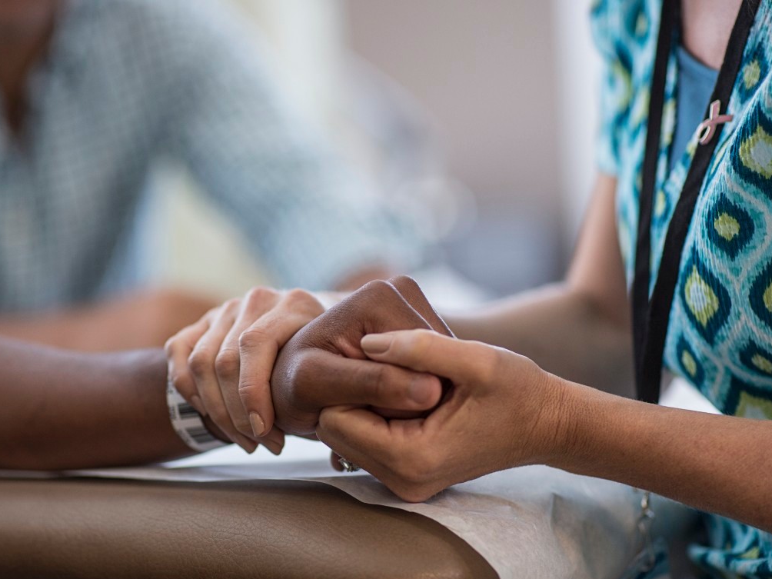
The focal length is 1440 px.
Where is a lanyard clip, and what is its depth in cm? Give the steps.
Position in the image: (647, 530)
Edge pixels: (644, 490), (648, 568)
Size in pixels = √((648 - 644)² + (568 - 490)²) = 78 px
Physical size ≈ 4.1 cm
Depth = focal length · physical size / size in pixels = 1440 · 4.1 / 78 = 75.7 cm
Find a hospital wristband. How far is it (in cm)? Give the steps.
Position in the image: (190, 423)
Edge pixels: (167, 381), (209, 450)
Size in pixels = √((209 - 167)² + (450 - 381)²) = 81 px
Physical size ≈ 4.3 cm
Depth = focal length · physical size / size in pixels = 1440 · 4.3 / 81 = 76.4 cm
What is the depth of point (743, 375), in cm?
72.7
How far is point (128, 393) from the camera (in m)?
0.775
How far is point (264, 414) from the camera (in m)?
0.684
